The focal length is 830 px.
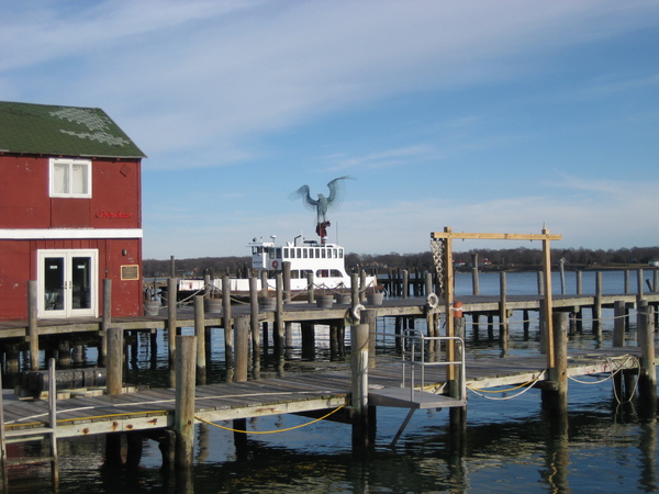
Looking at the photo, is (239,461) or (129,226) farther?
(129,226)

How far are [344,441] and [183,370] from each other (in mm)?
4360

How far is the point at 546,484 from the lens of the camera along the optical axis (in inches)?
513

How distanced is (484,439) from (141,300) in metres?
13.1

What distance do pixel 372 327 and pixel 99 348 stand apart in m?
9.90

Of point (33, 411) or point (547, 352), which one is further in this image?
point (547, 352)

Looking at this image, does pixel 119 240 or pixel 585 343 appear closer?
pixel 119 240

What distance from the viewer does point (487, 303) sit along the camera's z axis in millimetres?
32188

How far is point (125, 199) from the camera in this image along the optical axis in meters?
25.1

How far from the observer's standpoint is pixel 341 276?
50000mm

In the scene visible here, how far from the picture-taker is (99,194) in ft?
80.8

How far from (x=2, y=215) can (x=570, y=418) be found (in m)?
16.1

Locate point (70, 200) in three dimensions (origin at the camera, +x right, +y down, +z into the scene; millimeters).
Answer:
(-7592, -1370, 24234)

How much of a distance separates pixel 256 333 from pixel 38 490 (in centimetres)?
1320

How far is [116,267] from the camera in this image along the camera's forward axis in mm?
24672

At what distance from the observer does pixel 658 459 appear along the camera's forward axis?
14.5 m

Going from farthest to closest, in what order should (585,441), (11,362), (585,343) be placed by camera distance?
(585,343) > (11,362) > (585,441)

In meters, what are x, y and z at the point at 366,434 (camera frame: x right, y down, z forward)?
(0.63, 3.20, 14.09)

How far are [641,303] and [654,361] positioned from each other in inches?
61.1

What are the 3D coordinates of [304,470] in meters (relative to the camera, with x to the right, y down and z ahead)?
(-0.41, 3.74, 13.80)

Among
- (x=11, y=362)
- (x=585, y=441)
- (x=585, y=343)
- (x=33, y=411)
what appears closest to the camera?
(x=33, y=411)

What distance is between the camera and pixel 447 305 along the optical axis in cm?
1464

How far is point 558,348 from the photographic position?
16.5 meters
